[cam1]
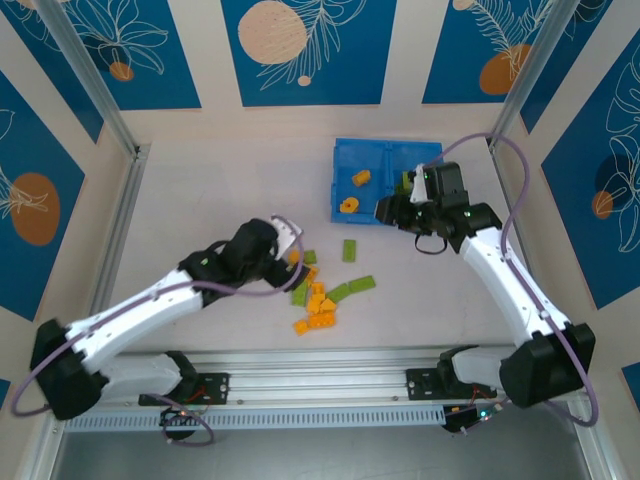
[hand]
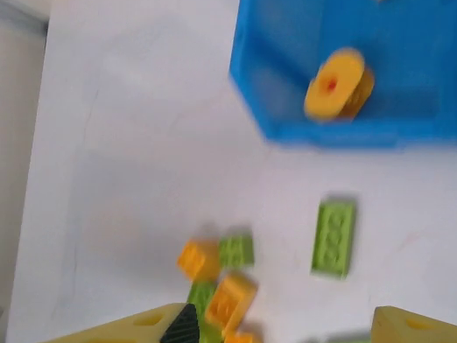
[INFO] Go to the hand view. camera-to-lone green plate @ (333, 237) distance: 0.307 m
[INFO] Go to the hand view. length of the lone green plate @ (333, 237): 0.071 m
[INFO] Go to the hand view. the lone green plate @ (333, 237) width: 0.035 m
